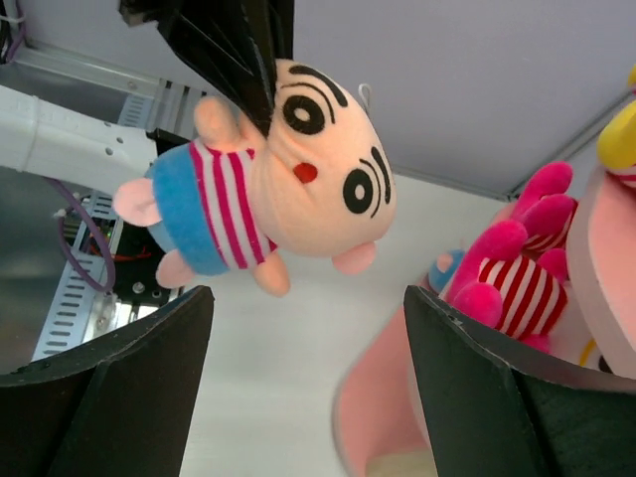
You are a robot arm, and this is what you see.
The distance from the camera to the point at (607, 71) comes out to 27 inches.
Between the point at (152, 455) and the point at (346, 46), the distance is 26 inches.
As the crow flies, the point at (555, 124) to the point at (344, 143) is 30 inches.
